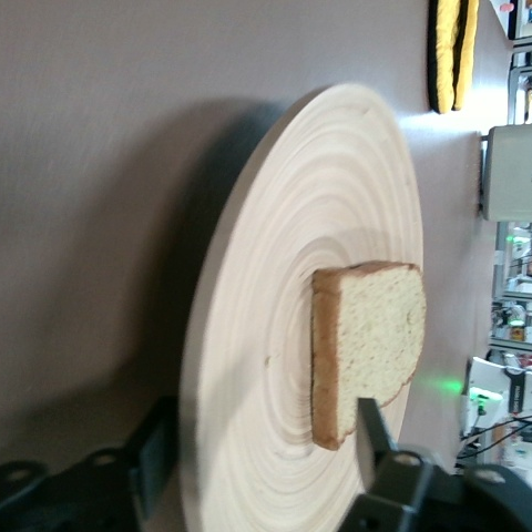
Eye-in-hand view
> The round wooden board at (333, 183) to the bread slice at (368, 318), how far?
Roughly 98 millimetres.
